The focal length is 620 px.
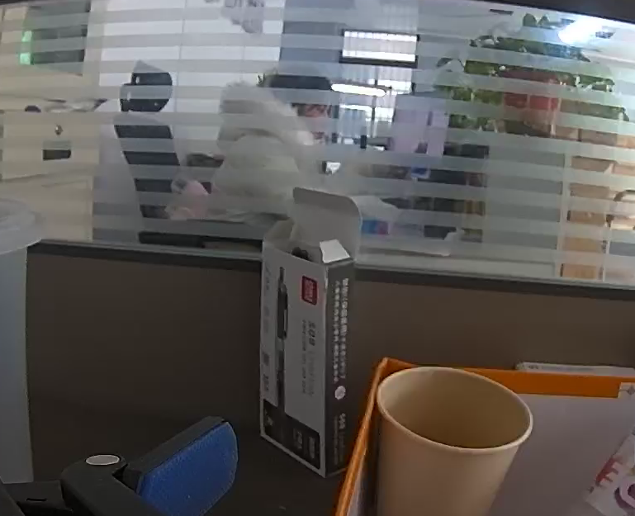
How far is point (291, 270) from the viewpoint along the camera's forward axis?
39.1cm

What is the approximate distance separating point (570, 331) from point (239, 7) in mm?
339

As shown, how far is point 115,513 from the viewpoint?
0.082 meters

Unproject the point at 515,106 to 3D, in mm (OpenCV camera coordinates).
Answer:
(136, -107, 406)

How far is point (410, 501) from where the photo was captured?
268 mm

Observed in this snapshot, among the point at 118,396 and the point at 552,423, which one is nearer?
the point at 552,423

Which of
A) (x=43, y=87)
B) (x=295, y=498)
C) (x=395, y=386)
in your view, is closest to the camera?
(x=395, y=386)

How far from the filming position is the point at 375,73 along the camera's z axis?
16.41 inches

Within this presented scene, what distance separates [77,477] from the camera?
0.091m

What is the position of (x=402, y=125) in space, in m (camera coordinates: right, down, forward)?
(0.058, -0.093, 0.421)

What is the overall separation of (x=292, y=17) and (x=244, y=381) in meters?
0.268

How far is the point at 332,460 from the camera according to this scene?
39.5cm

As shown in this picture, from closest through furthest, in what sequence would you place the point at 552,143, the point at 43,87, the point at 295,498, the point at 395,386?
the point at 395,386 → the point at 295,498 → the point at 552,143 → the point at 43,87

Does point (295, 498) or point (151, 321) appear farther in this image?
point (151, 321)

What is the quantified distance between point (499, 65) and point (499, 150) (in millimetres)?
61

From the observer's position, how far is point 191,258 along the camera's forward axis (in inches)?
17.73

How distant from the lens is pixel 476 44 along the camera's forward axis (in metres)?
0.402

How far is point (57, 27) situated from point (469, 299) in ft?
1.275

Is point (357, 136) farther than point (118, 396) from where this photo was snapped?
No

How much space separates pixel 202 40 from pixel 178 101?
0.048 metres

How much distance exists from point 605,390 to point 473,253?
0.152m

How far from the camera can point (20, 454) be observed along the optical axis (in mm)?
341

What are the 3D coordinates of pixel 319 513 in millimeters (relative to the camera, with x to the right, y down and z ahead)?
(-3, 154, 354)
